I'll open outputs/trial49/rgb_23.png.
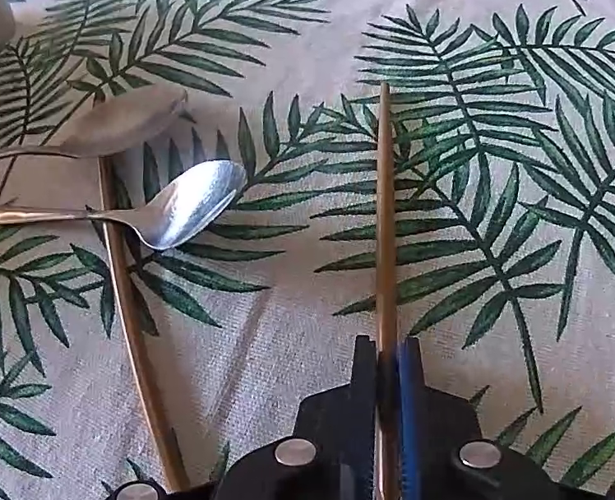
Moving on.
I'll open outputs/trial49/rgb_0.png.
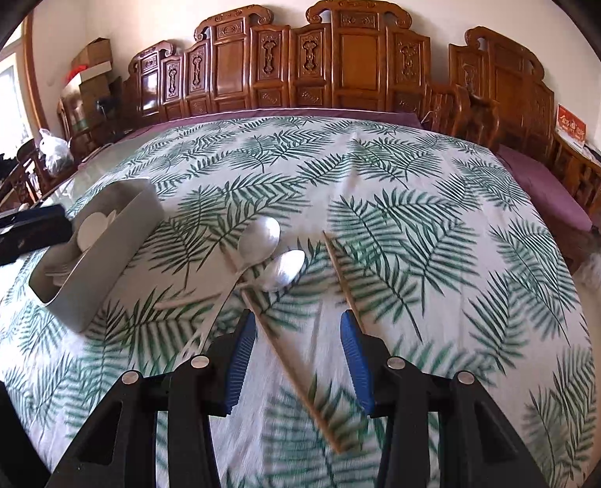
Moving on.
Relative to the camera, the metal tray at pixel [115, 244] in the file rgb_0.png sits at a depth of 20.6 centimetres.
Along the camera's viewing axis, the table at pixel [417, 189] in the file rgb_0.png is 29.6 centimetres out.
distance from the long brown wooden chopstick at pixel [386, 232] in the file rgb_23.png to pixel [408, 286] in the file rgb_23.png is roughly 1.8 centimetres
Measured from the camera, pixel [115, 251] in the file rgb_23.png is 15.5 centimetres away.
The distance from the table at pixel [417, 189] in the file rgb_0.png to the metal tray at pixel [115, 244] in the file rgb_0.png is 37.7 centimetres.
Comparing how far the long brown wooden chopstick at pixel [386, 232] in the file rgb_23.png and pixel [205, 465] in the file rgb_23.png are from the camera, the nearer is pixel [205, 465] in the file rgb_23.png.
